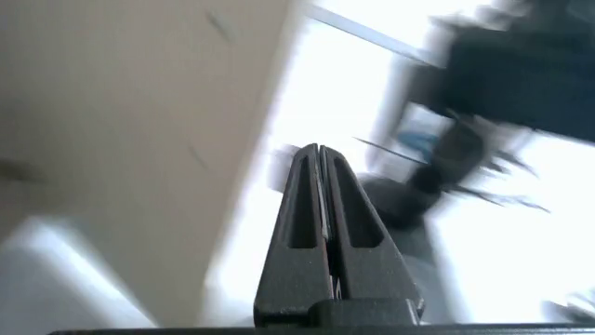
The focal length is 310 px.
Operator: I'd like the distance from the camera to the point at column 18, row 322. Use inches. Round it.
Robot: 19 inches
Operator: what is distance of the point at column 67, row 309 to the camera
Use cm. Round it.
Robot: 51 centimeters
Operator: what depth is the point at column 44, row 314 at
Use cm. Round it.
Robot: 49 centimeters
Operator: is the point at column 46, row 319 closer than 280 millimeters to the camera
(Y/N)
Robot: N
